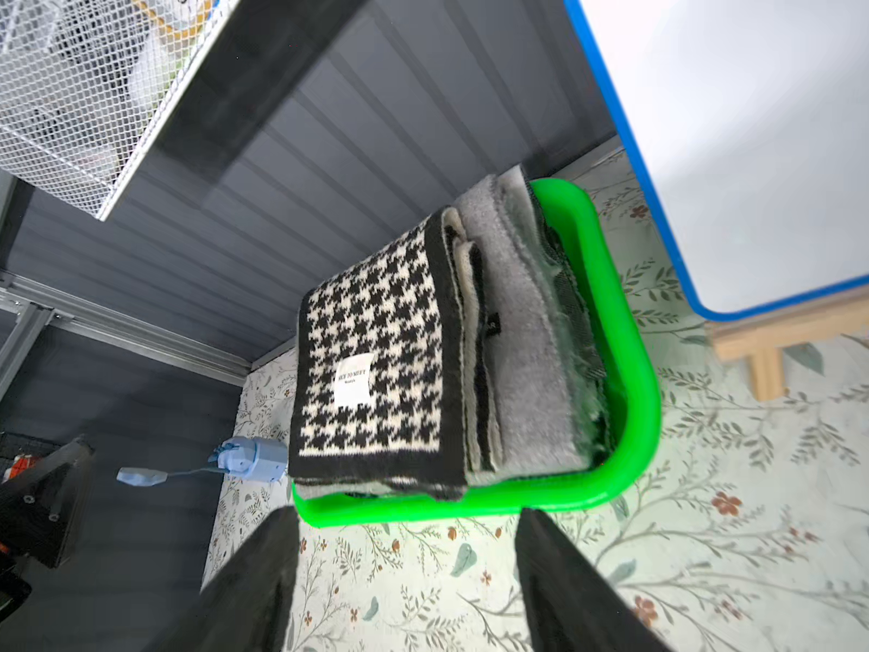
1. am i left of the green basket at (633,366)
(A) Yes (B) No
A
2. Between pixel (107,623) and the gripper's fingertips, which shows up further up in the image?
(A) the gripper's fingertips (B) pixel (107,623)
A
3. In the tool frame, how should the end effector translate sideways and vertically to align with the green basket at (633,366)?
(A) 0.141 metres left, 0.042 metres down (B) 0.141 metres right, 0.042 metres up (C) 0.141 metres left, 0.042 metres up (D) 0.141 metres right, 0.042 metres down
D
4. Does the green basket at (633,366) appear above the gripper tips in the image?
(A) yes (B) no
A
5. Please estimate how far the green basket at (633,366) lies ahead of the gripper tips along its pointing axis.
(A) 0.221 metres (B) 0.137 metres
B
